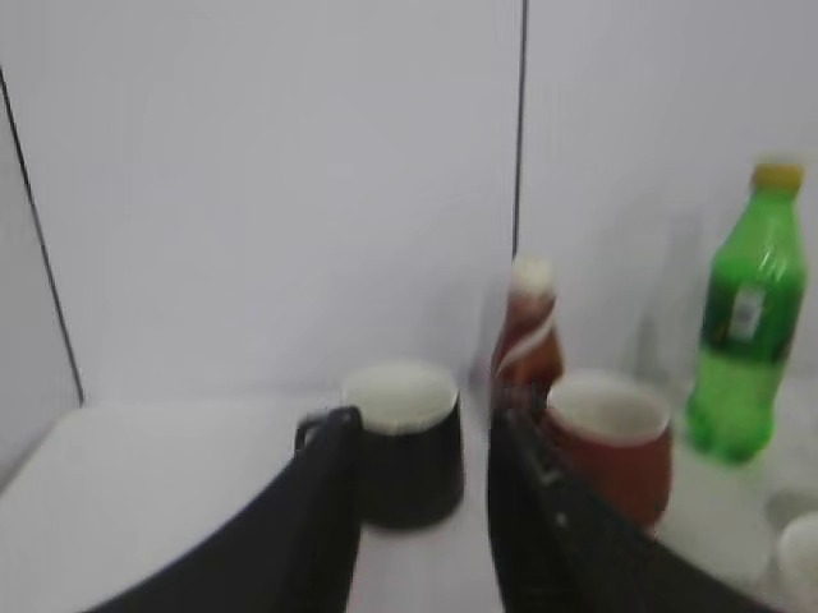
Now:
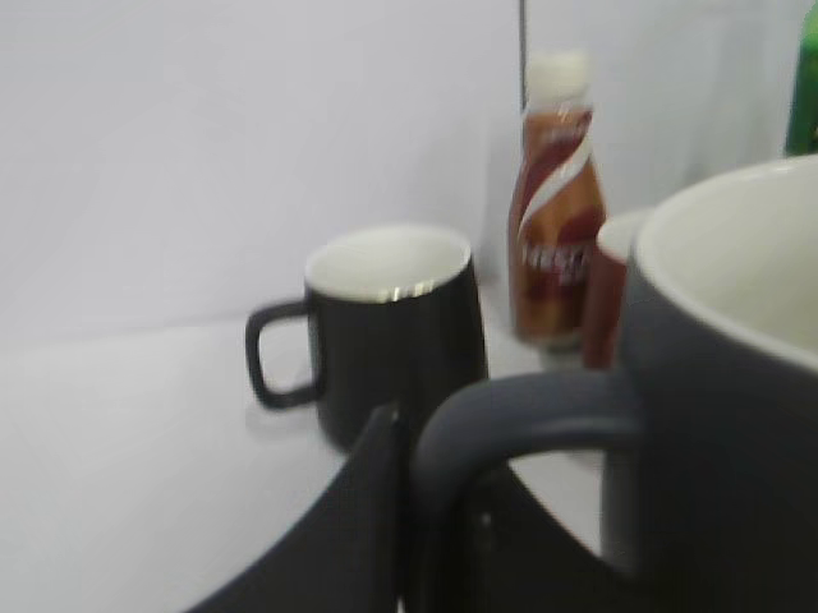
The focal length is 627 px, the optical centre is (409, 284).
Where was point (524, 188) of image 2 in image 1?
[503, 343]
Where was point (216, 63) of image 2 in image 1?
[295, 220]
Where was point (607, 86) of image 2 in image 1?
[579, 259]
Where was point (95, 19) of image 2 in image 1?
[214, 186]
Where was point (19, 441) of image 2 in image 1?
[131, 484]
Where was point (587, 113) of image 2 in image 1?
[551, 300]
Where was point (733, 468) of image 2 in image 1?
on the gripper
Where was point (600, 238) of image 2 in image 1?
[546, 397]
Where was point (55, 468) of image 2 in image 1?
[158, 509]
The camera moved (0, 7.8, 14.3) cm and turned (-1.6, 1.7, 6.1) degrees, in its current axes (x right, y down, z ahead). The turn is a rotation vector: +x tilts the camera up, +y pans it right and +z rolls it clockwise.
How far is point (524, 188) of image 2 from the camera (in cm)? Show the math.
In image 1: (503, 343)
Lens distortion: small
Without the rotation = (503, 343) rotated by (1.6, -1.7, -6.1) degrees = (489, 316)
Disparity in y = 316 - 188 = 128 px
Pixels from centre = 316 - 284 = 32 px
Depth = (focal length * move down - pixels from centre * move ahead) / disparity = (627 * 7.8 - 32 * 14.3) / 128 = (4890.6 - 457.6) / 128 = 4433 / 128 = 34.6 cm
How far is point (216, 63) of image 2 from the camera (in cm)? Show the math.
In image 1: (295, 220)
Lens distortion: small
Without the rotation = (295, 220) rotated by (1.6, -1.7, -6.1) degrees = (268, 215)
Disparity in y = 215 - 63 = 152 px
Pixels from centre = 215 - 284 = -69 px
Depth = (focal length * move down - pixels from centre * move ahead) / disparity = (627 * 7.8 - (-69) * 14.3) / 152 = (4890.6 - (-986.7)) / 152 = 5877.3 / 152 = 38.7 cm
